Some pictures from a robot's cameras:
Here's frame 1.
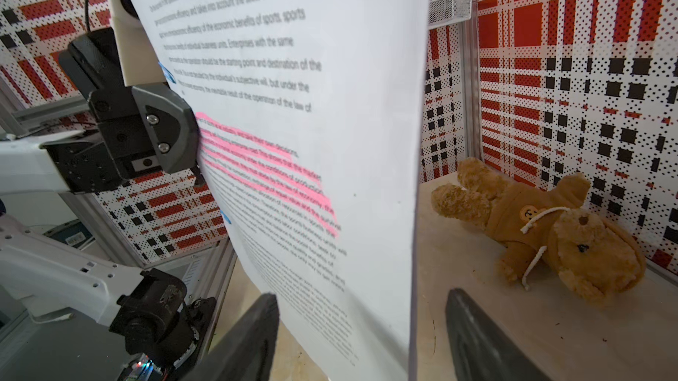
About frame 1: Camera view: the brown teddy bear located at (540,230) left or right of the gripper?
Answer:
right
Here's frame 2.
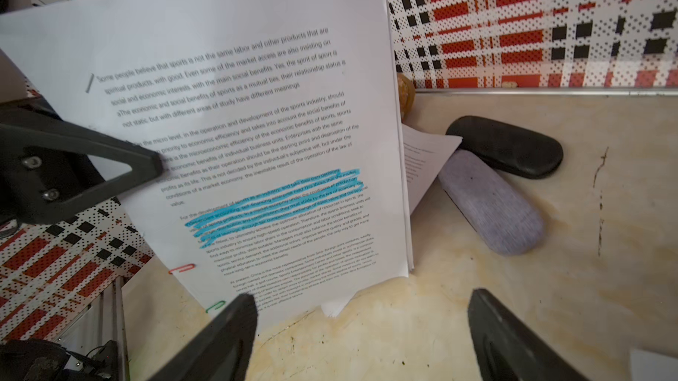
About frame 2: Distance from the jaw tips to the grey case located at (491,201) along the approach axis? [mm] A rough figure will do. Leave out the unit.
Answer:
190
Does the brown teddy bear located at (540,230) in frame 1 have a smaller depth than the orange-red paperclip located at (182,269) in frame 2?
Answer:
no
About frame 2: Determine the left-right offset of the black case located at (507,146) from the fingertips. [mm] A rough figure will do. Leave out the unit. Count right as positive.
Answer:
+200
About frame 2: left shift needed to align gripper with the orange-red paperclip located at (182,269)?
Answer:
yes
